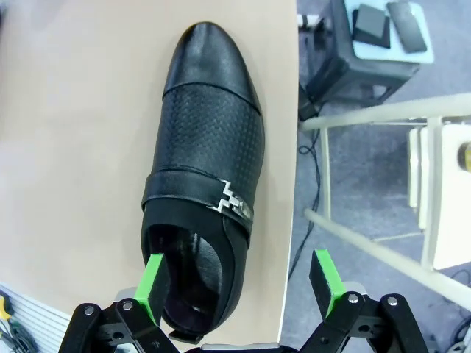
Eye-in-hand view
the shoe at (207, 162), width
(Unit: metres) Format: JSON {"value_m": 0.085}
